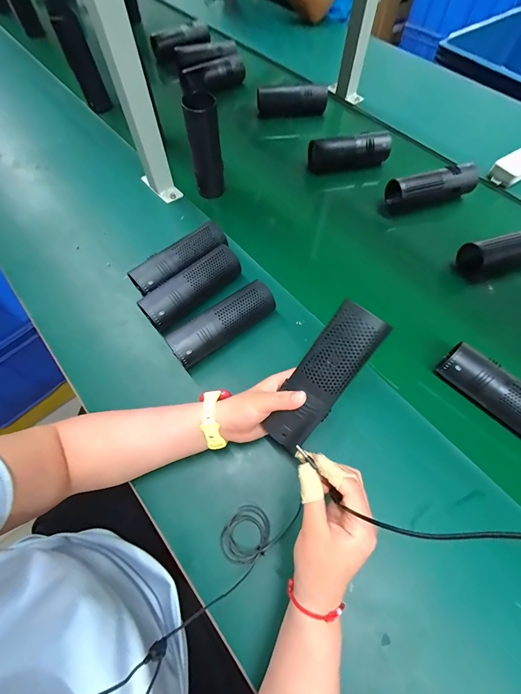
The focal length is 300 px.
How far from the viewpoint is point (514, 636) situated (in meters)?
0.318

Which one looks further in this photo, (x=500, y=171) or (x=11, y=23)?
(x=11, y=23)

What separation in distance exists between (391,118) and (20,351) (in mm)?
1266

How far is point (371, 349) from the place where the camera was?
0.300 metres

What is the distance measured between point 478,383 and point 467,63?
111.3 cm

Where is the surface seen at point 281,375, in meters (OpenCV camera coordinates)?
(0.024, 0.034, 0.353)

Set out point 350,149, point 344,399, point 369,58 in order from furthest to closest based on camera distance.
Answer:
point 369,58, point 350,149, point 344,399

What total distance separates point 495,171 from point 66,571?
93.0 cm

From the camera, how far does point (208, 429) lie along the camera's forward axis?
1.080 ft

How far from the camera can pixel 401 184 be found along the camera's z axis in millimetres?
562

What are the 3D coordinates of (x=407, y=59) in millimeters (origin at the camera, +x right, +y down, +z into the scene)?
(361, -707, 741)

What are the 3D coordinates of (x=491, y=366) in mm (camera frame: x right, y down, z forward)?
(305, 25, 398)

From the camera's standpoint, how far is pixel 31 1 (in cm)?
94.6

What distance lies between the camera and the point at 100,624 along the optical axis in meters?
0.236

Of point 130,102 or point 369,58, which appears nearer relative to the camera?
point 130,102

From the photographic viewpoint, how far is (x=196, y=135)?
503 mm

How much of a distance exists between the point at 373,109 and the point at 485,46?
792mm

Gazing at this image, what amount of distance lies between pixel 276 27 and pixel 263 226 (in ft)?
2.472

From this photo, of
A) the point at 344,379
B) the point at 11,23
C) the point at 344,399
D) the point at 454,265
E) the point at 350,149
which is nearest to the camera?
the point at 344,379

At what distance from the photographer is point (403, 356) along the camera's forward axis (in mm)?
811

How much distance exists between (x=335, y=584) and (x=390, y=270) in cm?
71.3

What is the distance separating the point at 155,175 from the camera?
55.8 cm

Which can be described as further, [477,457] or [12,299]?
[12,299]
